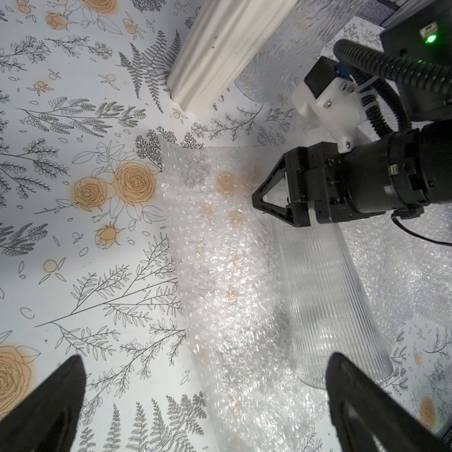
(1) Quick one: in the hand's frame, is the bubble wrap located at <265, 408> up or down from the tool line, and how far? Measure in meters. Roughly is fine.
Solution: down 0.19
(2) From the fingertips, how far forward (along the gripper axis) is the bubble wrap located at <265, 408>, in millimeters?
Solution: 92
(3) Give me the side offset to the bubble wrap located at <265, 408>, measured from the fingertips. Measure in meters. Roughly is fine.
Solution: right 0.06
